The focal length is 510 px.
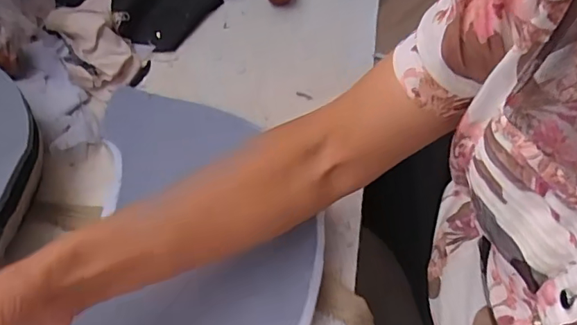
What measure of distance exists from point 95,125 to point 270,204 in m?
0.256

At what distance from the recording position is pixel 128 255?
0.316m

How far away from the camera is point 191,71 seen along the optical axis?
1.800 feet

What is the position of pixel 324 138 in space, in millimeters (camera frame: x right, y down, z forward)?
(25, -17, 365)

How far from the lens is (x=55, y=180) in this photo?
1.571 ft

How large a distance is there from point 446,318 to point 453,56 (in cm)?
26.1

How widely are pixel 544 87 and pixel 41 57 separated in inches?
19.21

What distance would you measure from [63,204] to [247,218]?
0.705 ft

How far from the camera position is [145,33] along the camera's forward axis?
57.6 cm

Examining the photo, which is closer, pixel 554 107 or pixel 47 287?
pixel 554 107

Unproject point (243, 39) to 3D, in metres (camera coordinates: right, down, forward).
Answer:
(-0.051, -0.140, 0.578)

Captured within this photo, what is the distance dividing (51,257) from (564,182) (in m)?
0.279

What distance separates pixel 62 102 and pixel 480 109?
1.359 ft

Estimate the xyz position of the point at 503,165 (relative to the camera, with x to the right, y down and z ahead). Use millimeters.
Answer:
(117, 1, 287)

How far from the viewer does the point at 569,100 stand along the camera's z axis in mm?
250

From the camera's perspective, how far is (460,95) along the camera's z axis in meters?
0.305

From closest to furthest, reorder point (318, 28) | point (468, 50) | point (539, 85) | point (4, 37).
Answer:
point (539, 85) < point (468, 50) < point (4, 37) < point (318, 28)

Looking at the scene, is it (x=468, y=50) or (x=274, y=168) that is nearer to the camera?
(x=468, y=50)

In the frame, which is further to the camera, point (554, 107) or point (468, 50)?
point (468, 50)

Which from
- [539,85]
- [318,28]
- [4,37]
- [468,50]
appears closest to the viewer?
[539,85]

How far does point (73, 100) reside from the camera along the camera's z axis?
0.528 metres

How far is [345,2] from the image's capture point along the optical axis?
0.607 metres

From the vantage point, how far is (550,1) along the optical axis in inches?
9.45
